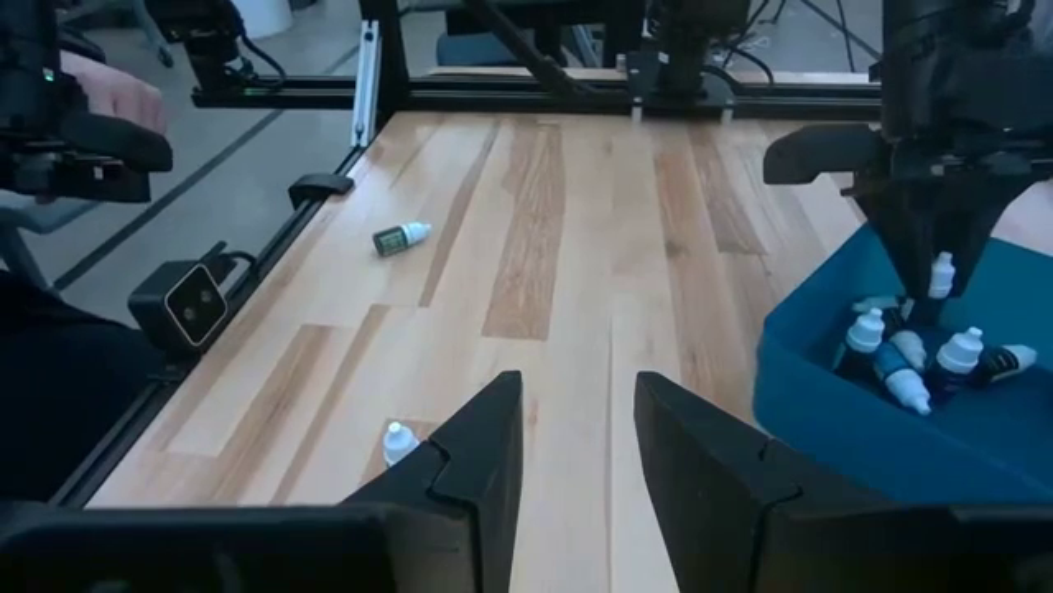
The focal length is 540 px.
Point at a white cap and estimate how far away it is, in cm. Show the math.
Pixel: (960, 353)
Opposite edges: (950, 371), (972, 329)
Apparent span = √((972 - 950)² + (371 - 329)²) = 47 px
Actual span ≈ 2.6 cm
Distance = focal length × actual span / apparent span = 540 × 2.6 / 47 = 29.9 cm
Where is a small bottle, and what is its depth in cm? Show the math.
Pixel: (403, 236)
Opposite edges: (375, 246), (430, 228)
Apparent span = √((430 - 375)² + (246 - 228)²) = 58 px
Actual span ≈ 4.9 cm
Distance = focal length × actual span / apparent span = 540 × 4.9 / 58 = 45.6 cm
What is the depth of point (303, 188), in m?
0.53
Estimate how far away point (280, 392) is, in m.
0.34
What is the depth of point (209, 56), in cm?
68.4
